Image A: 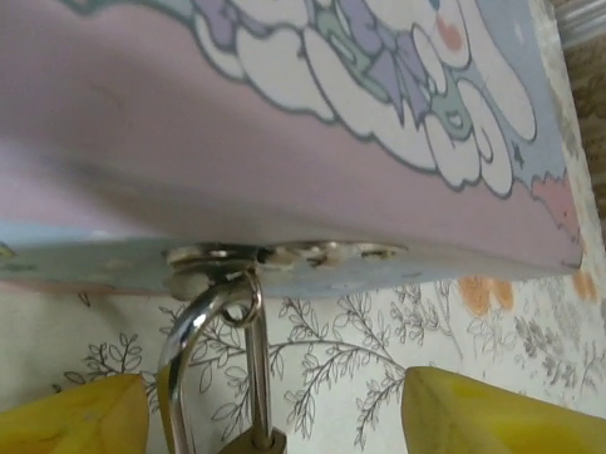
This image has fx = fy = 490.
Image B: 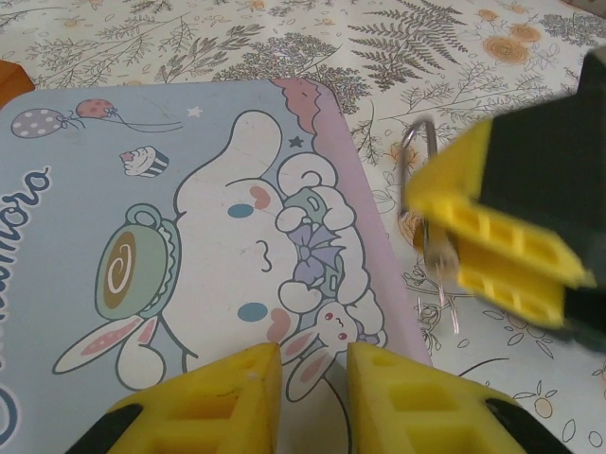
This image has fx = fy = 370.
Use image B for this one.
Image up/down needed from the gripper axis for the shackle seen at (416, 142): Up.
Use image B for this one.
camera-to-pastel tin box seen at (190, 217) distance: 11.9 cm.
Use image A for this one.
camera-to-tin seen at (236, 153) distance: 3.9 cm.
